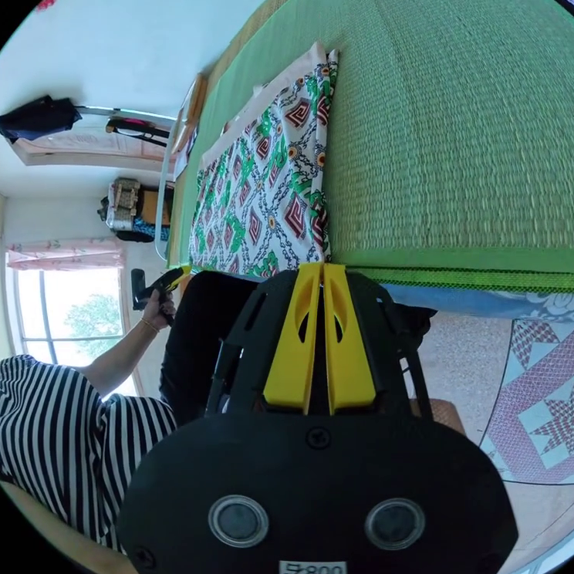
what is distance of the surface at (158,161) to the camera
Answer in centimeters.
230.9 cm, roughly.
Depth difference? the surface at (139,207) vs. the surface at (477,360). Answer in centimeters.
The gap is 203.8 cm.
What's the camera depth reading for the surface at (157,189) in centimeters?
282.0 cm.
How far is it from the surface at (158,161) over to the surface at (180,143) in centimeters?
They're about 162.9 cm apart.
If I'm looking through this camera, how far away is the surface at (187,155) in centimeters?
Estimated at 115.7 cm.
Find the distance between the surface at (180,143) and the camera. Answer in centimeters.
It's roughly 118.4 cm from the lens.
